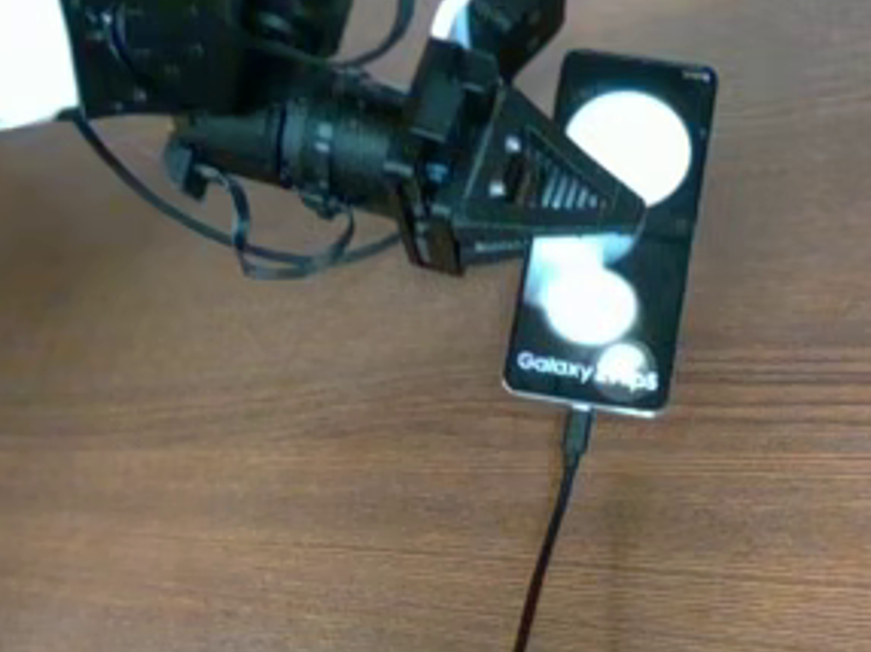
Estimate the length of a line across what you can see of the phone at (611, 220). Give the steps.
True size ≈ 15.3 cm
Edge pixels: (584, 403), (636, 60)
Apparent size = √((636 − 584)² + (403 − 60)²) = 347 px
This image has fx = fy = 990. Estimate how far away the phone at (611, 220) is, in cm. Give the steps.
Distance = focal length × true size / apparent size = 990 × 15.3 / 347 = 43.7 cm
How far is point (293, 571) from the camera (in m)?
0.496
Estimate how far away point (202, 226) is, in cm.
66.7
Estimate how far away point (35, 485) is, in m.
0.637
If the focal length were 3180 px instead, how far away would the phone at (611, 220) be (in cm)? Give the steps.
Distance = focal length × true size / apparent size = 3180 × 15.3 / 347 = 140.2 cm
